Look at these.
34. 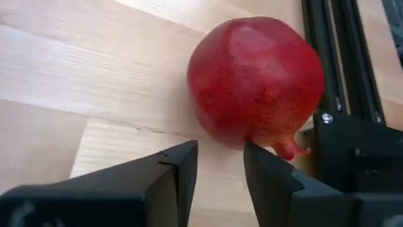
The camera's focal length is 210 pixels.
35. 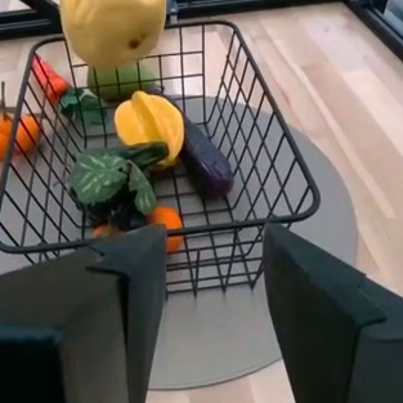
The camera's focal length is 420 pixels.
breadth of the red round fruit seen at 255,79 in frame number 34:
7.1 centimeters
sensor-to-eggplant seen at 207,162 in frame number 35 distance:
40.4 centimeters
